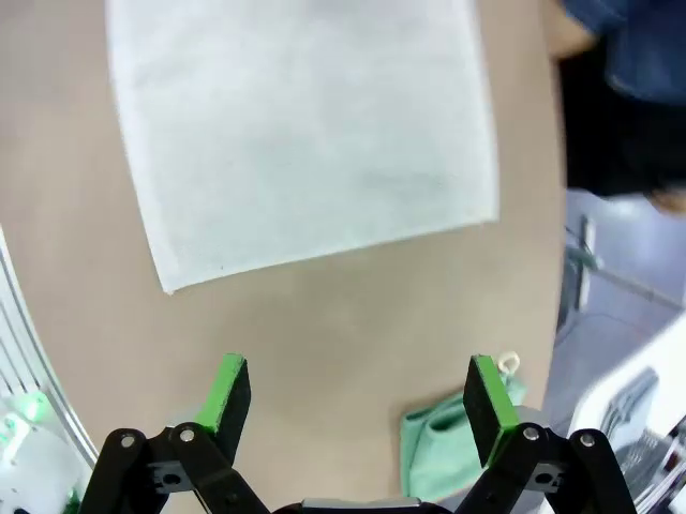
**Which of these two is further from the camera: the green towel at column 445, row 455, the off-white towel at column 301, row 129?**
green towel

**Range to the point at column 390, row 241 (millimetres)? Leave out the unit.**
364

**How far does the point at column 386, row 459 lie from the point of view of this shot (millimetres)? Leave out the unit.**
453

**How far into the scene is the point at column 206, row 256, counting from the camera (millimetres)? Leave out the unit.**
314

